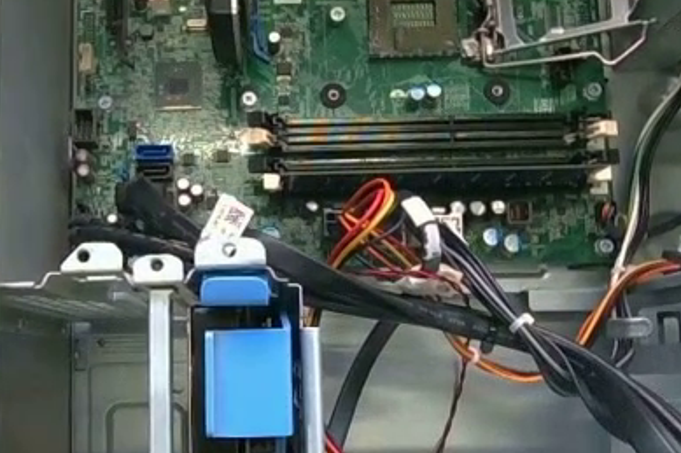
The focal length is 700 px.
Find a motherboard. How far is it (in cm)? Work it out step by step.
Pixel: (280, 18)
Edge pixels: (76, 66), (601, 66)
Apparent size = 601 − 76 = 525 px
Real size ≈ 24.0 cm
Depth = focal length × real size ÷ apparent size = 700 × 24.0 ÷ 525 = 32.0 cm
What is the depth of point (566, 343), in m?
0.25
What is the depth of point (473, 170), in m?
0.28
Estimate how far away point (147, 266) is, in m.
0.17
